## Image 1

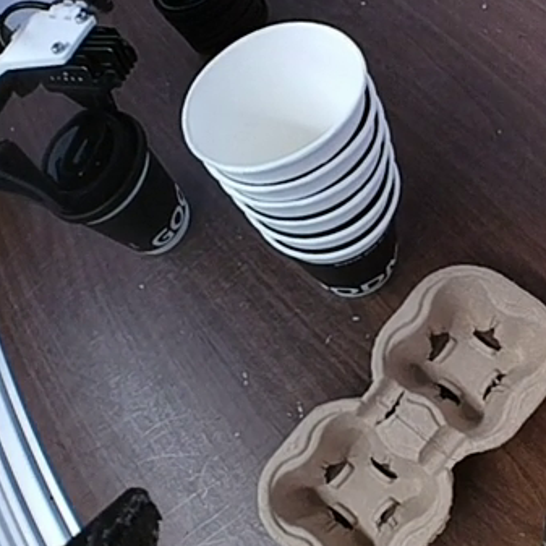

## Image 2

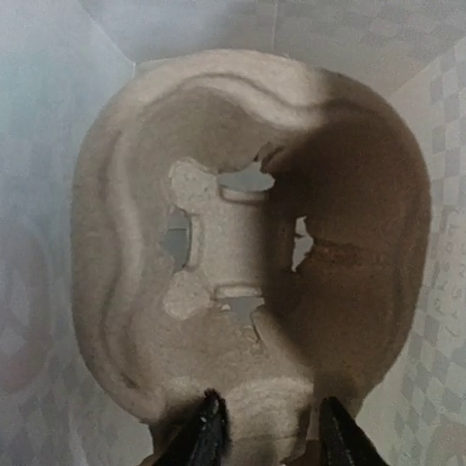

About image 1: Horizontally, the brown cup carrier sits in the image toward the right.
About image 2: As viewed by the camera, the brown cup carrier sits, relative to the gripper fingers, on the left.
